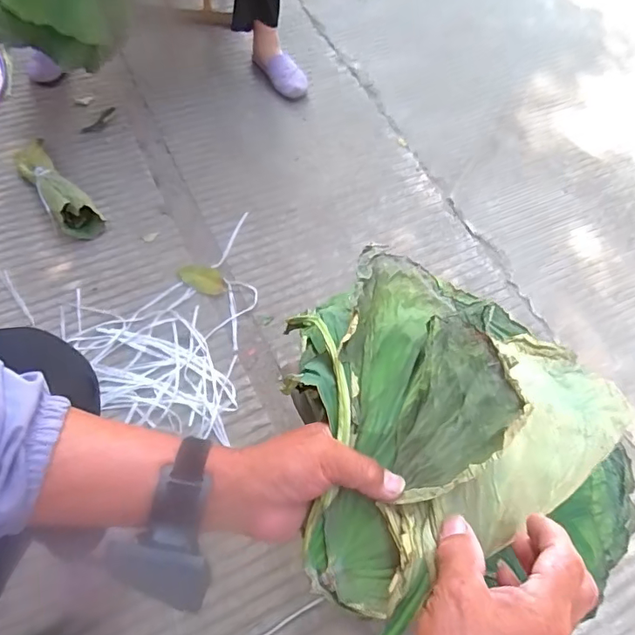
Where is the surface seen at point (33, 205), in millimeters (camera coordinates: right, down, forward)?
(-599, -237, 1034)

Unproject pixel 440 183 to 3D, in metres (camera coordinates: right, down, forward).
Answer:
(0.294, -0.319, 1.167)

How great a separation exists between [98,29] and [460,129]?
849 mm

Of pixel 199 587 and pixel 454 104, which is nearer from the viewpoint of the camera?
pixel 199 587

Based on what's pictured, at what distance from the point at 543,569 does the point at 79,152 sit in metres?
1.210

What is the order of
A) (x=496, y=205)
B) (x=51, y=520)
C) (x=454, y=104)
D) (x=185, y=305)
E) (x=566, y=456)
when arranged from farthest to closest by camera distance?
(x=454, y=104)
(x=496, y=205)
(x=185, y=305)
(x=566, y=456)
(x=51, y=520)

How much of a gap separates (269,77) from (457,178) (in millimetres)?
552

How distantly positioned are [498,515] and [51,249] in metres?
0.972

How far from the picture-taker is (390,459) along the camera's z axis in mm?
383

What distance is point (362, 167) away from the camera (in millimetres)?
1191

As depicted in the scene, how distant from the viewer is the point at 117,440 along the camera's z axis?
0.344 m

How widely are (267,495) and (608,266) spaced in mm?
1026

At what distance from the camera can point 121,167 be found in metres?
1.114

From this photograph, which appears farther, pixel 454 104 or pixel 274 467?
pixel 454 104

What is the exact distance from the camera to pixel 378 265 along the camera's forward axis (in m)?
0.481

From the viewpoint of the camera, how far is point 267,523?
350 mm

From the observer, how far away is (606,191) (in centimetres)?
118.1

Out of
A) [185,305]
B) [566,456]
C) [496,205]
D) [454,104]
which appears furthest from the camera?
[454,104]

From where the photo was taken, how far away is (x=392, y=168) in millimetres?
1190

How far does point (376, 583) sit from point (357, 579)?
1.5 centimetres

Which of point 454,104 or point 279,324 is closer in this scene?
point 279,324

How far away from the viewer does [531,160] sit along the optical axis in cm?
122.4

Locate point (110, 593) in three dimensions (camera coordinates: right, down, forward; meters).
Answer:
(-0.307, 0.409, 0.726)
